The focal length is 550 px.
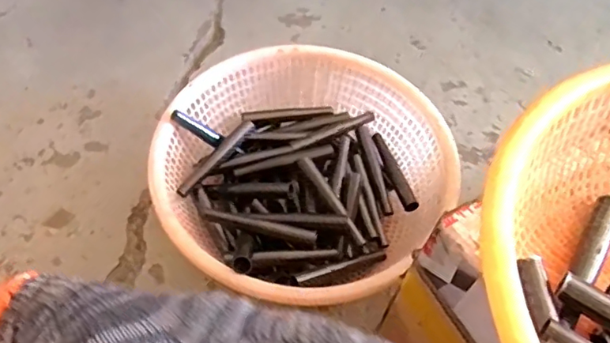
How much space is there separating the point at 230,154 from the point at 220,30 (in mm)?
364

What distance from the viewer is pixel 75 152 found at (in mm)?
861

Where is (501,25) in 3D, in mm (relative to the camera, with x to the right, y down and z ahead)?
(392, -291, 1092)

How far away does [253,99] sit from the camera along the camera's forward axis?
86.7cm

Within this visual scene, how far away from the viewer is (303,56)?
0.84 meters

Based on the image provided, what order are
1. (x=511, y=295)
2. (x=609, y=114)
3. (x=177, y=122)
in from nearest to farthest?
(x=511, y=295) < (x=609, y=114) < (x=177, y=122)

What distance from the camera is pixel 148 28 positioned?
3.320ft

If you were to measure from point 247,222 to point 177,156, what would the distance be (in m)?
0.14

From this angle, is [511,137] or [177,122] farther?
[177,122]

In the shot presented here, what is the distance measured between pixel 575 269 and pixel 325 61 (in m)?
0.50

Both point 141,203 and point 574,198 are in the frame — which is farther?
point 141,203

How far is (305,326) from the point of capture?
214mm

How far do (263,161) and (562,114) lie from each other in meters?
0.46

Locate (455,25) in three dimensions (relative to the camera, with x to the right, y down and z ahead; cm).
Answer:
(29.2, -28.2, 106.0)

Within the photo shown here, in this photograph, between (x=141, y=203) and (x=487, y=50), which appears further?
(x=487, y=50)

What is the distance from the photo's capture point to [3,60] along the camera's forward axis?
37.31 inches

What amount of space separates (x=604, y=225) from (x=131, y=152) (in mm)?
665

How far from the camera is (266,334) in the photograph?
210mm

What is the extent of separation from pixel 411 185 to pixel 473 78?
0.31m

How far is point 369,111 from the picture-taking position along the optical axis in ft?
2.84

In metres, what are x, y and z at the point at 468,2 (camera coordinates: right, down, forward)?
(0.332, -0.343, 1.112)

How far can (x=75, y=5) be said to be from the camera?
1048 mm

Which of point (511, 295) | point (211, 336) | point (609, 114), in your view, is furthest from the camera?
point (609, 114)
